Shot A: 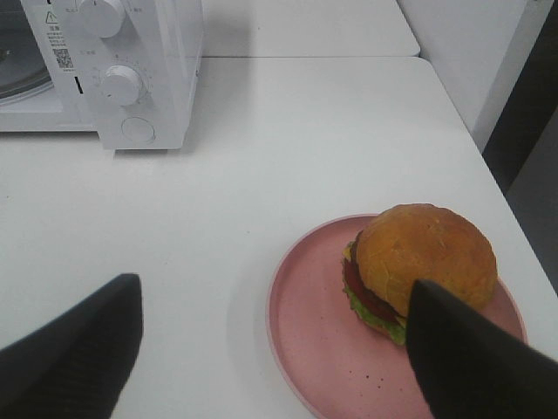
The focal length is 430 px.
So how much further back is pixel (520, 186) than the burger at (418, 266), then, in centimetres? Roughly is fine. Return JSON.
{"estimate_cm": 93}
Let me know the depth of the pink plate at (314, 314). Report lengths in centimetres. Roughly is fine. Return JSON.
{"estimate_cm": 37}
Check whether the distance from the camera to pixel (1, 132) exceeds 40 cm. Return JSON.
{"estimate": true}
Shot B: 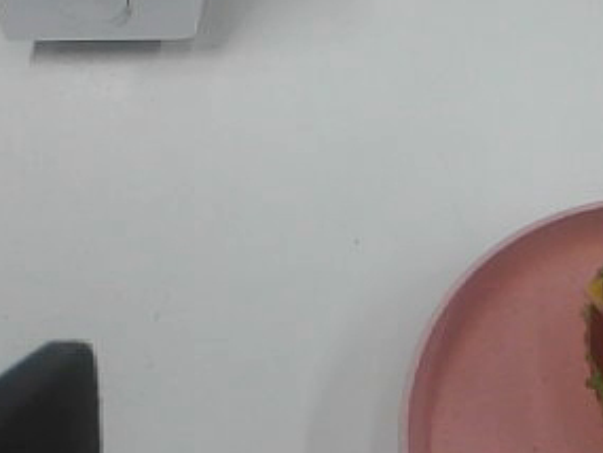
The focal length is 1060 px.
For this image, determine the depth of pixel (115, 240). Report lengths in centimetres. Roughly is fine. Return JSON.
{"estimate_cm": 46}
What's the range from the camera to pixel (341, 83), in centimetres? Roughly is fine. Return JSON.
{"estimate_cm": 52}
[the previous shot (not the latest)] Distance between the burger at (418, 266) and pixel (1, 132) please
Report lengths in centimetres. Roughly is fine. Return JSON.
{"estimate_cm": 51}
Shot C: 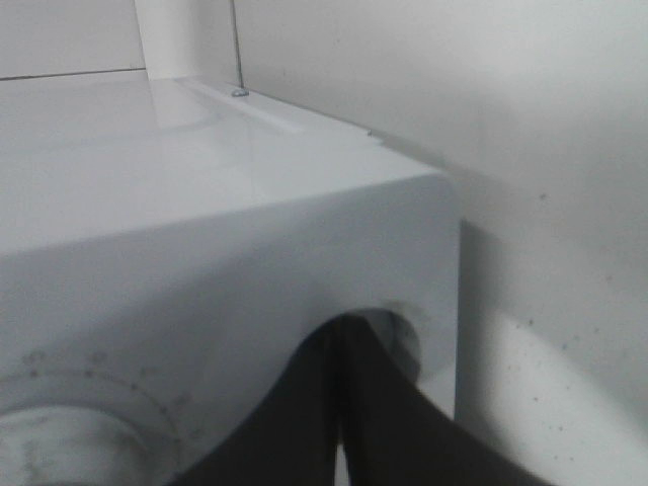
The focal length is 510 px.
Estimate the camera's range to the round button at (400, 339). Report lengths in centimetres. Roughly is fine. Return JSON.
{"estimate_cm": 12}
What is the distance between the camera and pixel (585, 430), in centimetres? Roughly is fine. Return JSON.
{"estimate_cm": 11}
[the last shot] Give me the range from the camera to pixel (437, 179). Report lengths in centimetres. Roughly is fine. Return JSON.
{"estimate_cm": 11}
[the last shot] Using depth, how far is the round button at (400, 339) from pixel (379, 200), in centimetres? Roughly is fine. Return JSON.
{"estimate_cm": 3}
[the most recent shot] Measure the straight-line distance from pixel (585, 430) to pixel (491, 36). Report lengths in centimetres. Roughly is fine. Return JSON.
{"estimate_cm": 9}
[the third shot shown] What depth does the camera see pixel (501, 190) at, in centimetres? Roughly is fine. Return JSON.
{"estimate_cm": 12}
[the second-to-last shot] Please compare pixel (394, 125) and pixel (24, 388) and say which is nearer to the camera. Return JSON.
{"estimate": "pixel (24, 388)"}
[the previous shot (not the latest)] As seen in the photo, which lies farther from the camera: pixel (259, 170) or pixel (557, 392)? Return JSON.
{"estimate": "pixel (259, 170)"}
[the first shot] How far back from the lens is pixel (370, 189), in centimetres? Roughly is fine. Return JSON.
{"estimate_cm": 50}
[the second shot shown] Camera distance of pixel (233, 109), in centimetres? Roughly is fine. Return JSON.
{"estimate_cm": 51}
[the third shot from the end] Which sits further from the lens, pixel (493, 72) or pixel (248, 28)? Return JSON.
{"estimate": "pixel (248, 28)"}
